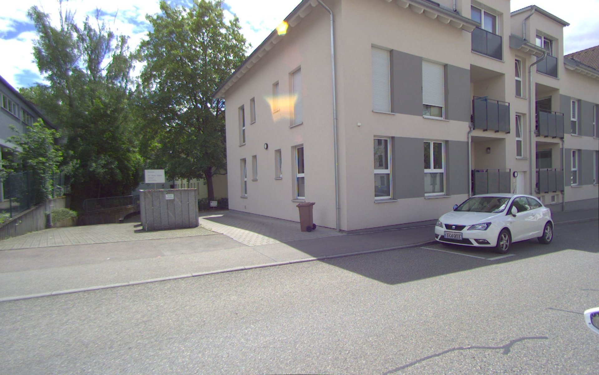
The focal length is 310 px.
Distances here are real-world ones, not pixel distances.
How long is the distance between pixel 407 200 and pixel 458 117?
174 inches

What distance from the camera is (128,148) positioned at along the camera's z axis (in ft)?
89.1

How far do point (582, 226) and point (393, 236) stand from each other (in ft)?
26.7

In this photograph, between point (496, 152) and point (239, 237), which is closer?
point (239, 237)

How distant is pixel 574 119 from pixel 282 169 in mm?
18875

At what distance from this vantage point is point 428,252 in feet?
24.0

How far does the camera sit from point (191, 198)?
12.7m

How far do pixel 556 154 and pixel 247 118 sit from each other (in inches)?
690

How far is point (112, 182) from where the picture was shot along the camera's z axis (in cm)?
2974

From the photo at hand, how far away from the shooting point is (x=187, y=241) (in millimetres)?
8035

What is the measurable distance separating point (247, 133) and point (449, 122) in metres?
9.88

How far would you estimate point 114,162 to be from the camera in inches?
946

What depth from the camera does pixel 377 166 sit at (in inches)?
421

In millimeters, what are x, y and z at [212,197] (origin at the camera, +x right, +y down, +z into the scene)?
(-7357, 636, 25317)

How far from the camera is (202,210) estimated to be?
785 inches

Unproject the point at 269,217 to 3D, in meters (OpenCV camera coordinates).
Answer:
(-1.43, 1.19, 13.58)

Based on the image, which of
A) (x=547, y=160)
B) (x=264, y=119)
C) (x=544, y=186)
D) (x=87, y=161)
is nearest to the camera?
(x=264, y=119)

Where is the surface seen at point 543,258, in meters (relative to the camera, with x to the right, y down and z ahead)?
(5.24, 1.42, 6.66)

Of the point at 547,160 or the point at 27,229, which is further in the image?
the point at 547,160

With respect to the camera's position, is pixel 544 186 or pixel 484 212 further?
pixel 544 186

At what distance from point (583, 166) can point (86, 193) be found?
117ft

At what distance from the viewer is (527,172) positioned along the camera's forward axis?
1830 cm

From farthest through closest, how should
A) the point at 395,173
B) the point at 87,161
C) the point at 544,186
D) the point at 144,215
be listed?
the point at 87,161, the point at 544,186, the point at 144,215, the point at 395,173
